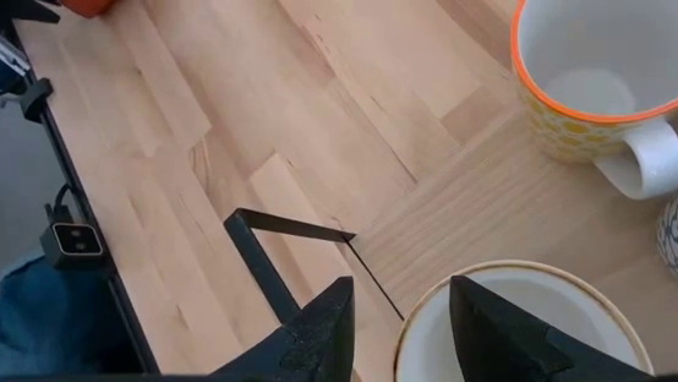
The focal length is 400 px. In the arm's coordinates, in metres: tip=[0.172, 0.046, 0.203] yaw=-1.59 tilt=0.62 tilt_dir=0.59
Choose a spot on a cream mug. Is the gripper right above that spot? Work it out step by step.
Cream mug: pixel (436, 374)
Going straight down, the gripper lands at: (488, 283)
Offset right in the picture ≈ -0.007 m
Offset up in the picture ≈ -0.036 m
Picture right, in the arm's axes = (cos(yaw), sin(yaw)) = (cos(-1.59), sin(-1.59)) = (-0.019, -1.000)
Picture up, in the arm's axes = (-sin(yaw), cos(yaw)) = (1.000, -0.019)
Move = offset right × picture right + offset up × picture up = -0.007 × (-0.019, -1.000) + (-0.036) × (1.000, -0.019) = (-0.036, 0.008) m
Target = tip + move = (0.172, 0.046) + (-0.036, 0.008) = (0.136, 0.054) m
Distance to move = √((-0.036)² + 0.008²) = 0.037 m
Lined up (within 0.02 m)? 0.037 ≥ 0.02, so no
